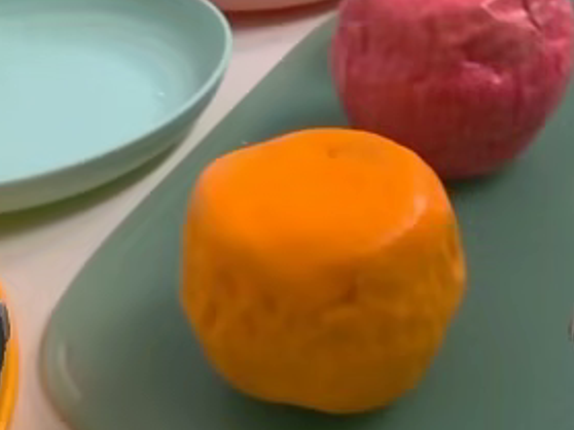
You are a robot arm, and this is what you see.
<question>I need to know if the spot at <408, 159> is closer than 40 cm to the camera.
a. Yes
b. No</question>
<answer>a</answer>
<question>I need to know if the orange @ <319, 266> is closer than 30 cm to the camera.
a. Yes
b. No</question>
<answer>a</answer>
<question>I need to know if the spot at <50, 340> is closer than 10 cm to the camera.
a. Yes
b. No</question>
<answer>b</answer>
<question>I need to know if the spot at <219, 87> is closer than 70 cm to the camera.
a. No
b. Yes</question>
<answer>b</answer>
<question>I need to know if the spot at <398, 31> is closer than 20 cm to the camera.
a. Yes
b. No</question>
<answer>b</answer>
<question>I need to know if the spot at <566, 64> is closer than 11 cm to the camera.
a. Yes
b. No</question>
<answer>b</answer>
